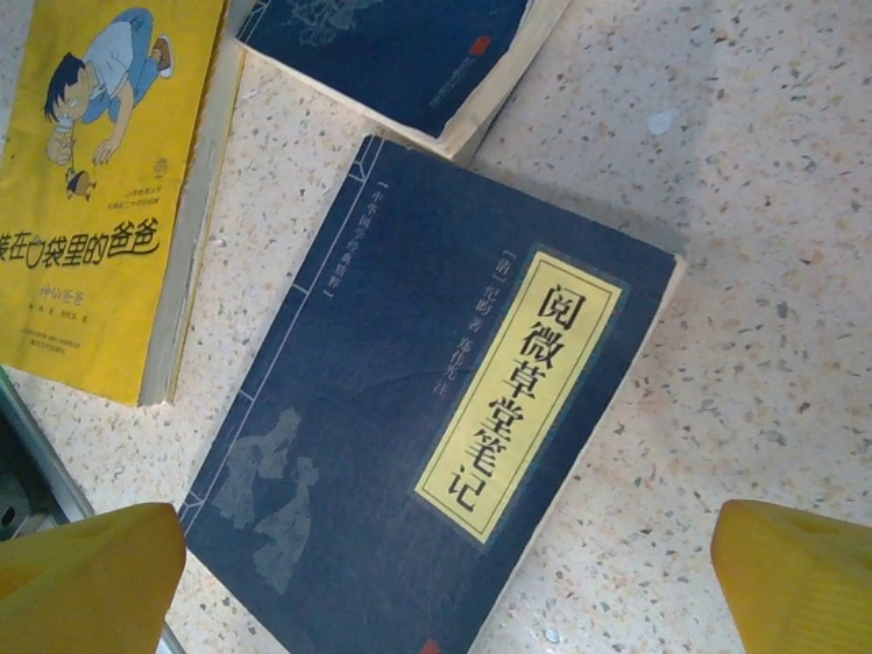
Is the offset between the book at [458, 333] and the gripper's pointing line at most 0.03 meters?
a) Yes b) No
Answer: a
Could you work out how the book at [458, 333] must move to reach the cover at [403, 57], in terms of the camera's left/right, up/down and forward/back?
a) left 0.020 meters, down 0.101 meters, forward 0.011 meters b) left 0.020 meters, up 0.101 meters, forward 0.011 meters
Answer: b
